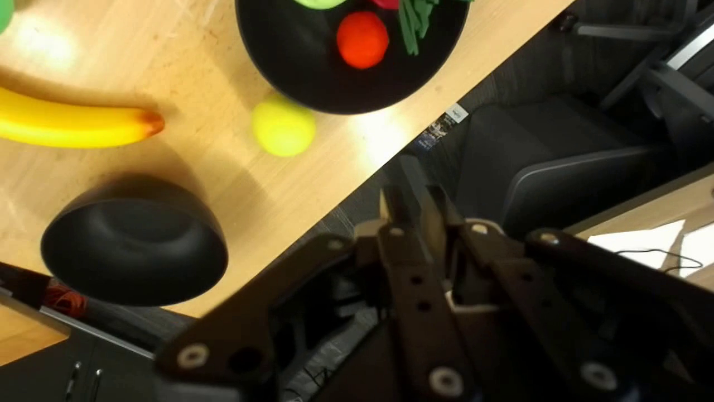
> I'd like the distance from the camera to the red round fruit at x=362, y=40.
13.1 in.
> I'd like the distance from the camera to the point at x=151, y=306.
18.5 in.
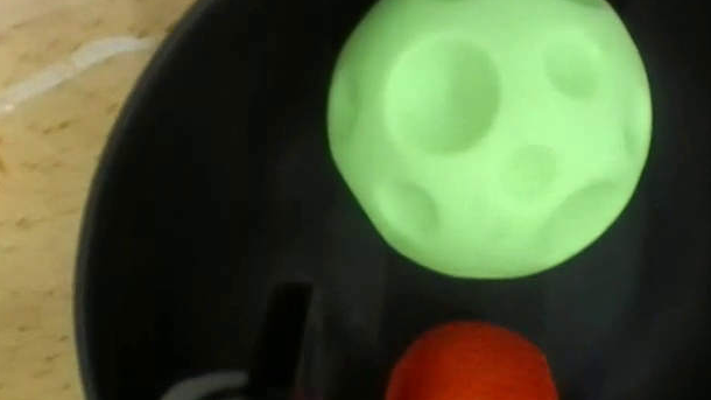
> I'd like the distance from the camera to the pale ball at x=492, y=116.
5.8 in.
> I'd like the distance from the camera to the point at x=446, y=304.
8.7 in.
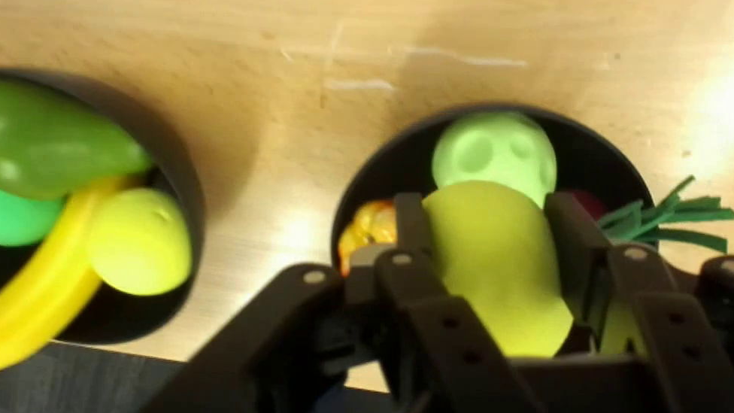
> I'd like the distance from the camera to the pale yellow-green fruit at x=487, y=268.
5.7 in.
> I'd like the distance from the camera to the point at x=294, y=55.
12.6 in.
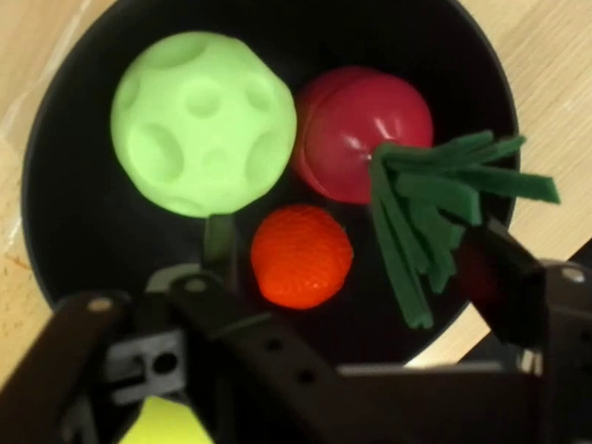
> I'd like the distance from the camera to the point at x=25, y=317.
10.0 in.
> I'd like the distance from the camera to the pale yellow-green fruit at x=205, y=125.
6.7 in.
